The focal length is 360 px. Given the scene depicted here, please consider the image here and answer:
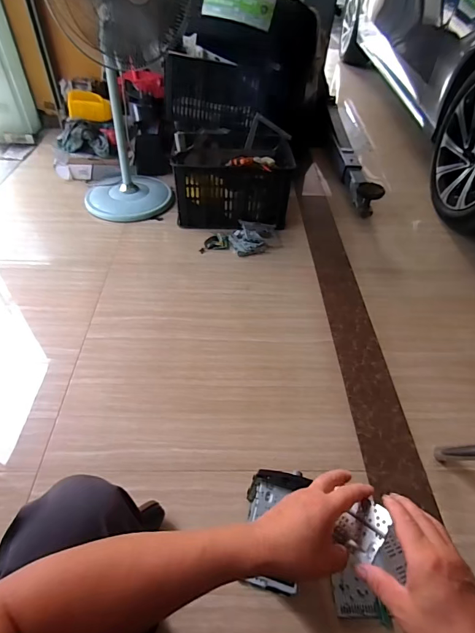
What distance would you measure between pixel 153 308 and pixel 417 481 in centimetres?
93.1

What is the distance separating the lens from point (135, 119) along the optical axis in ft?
6.190

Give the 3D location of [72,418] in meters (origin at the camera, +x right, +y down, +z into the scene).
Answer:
(-0.446, 0.276, 0.989)

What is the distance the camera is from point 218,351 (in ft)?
3.815

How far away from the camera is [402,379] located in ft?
3.659

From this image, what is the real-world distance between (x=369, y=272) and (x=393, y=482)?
0.849 m

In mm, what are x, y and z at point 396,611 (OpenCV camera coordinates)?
(144, 268, 328)

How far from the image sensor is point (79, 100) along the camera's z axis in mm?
1885

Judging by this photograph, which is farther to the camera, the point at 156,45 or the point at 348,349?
the point at 156,45

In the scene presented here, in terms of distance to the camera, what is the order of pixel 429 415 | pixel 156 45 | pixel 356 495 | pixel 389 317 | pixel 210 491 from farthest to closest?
pixel 156 45 > pixel 389 317 > pixel 429 415 > pixel 210 491 > pixel 356 495

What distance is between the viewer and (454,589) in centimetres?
31.1

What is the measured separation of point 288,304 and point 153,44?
1.732 m

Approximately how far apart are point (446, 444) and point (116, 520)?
0.902 m

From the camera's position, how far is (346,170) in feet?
6.428

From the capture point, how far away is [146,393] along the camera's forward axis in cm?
104.5

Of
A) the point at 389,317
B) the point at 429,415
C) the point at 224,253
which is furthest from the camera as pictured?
the point at 224,253

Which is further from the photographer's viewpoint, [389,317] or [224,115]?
[224,115]

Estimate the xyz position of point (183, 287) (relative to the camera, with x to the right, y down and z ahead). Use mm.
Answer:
(-200, -110, 1361)

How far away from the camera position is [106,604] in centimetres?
30.5

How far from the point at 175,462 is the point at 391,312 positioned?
0.914 metres

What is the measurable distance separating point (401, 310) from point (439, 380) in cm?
30.9

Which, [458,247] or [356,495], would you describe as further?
[458,247]

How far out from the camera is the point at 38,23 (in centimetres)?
212.2
